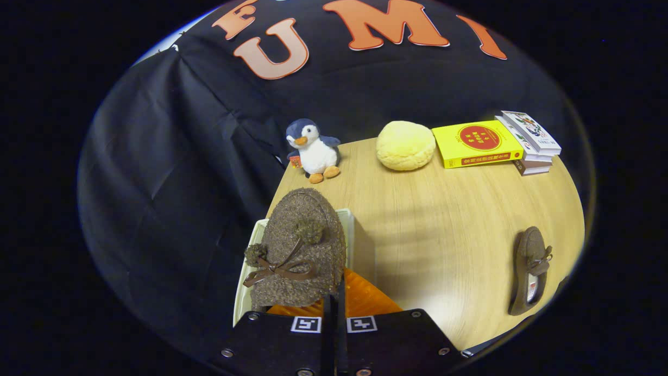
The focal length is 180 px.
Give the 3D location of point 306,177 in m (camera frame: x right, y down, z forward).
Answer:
(-0.097, -0.041, 0.627)

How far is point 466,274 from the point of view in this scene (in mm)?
232

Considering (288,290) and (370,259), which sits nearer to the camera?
(288,290)

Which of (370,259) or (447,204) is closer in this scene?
(370,259)

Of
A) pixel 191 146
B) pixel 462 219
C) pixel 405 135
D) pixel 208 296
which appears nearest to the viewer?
pixel 462 219

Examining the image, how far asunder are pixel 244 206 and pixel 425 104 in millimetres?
1014

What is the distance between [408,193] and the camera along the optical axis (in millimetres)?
428

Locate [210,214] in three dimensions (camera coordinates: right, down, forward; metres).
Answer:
(-0.582, 0.133, 0.686)

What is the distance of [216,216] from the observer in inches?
28.23

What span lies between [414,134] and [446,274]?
1.239ft

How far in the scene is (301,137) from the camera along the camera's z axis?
487mm

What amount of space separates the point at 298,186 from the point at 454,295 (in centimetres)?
57.6

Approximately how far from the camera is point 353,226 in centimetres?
23.4

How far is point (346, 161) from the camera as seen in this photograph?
2.004 feet

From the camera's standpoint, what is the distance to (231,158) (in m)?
0.798

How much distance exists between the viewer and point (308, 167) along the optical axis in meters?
0.565

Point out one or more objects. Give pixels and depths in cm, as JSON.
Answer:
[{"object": "table", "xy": [444, 223], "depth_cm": 33.2}, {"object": "open storage box", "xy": [242, 288], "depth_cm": 23.3}]

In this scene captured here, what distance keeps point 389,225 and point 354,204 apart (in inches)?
4.74
